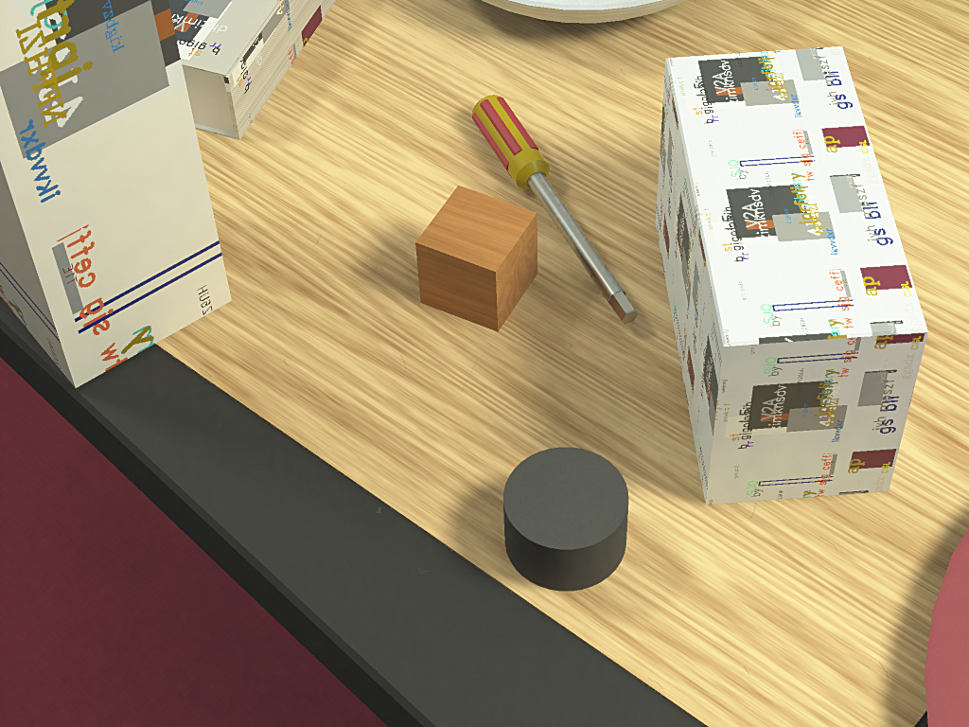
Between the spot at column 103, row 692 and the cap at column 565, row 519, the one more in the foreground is the cap at column 565, row 519.
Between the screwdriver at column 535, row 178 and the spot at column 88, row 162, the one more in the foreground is the spot at column 88, row 162.
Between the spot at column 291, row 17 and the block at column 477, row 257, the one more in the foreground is the block at column 477, row 257.
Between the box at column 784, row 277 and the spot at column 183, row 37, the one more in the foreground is the box at column 784, row 277.
